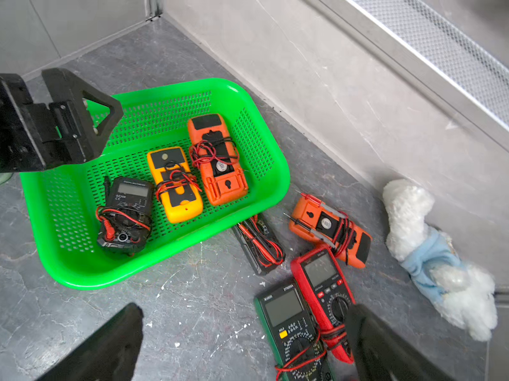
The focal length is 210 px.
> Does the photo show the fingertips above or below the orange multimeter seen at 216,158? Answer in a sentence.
The fingertips appear below the orange multimeter seen at 216,158 in the photo.
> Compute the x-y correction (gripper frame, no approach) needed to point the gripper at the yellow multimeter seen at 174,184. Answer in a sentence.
Aligning the claw with the yellow multimeter seen at 174,184 in the gripper frame takes 13.4 centimetres left and 7.2 centimetres down.
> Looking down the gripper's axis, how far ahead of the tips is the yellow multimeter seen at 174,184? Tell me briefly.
28.0 centimetres from the fingertips.
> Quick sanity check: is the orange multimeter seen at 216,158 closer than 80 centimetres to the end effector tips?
yes
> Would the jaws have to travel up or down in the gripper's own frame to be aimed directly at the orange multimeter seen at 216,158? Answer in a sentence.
In the gripper's frame, pointing straight at the orange multimeter seen at 216,158 requires the gripper to move down.
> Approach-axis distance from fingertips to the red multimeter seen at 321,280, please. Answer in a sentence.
That'd be 21.7 centimetres.
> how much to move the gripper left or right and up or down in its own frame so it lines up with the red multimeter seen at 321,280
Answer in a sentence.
In the gripper's own frame, pointing the fingers straight at the red multimeter seen at 321,280 calls for a shift of 12.9 centimetres right and 22.1 centimetres down.
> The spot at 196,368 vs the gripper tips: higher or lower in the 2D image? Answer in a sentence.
The spot at 196,368 is lower in the 2D image.
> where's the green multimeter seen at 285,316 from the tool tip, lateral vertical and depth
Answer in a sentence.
It's 6.1 centimetres right, 25.7 centimetres down and 17.7 centimetres forward.
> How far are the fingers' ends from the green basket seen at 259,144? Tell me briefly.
35.9 centimetres in a straight line.
